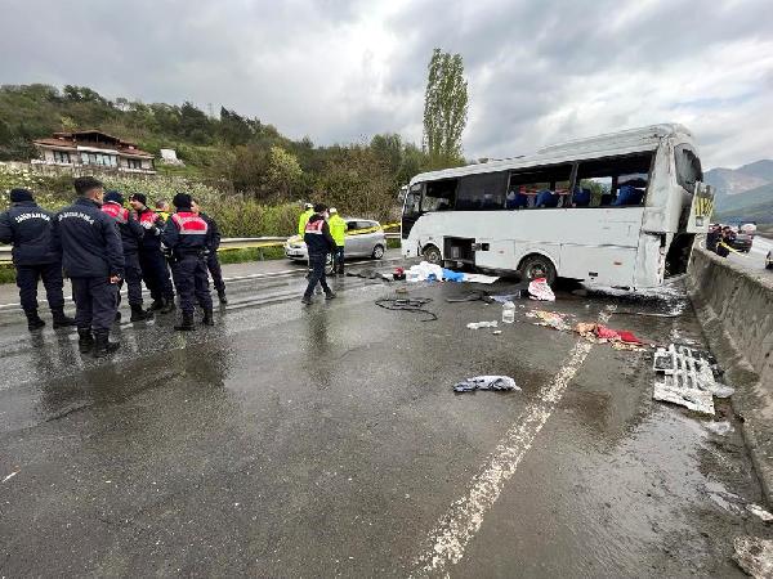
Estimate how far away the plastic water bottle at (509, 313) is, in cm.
620.7
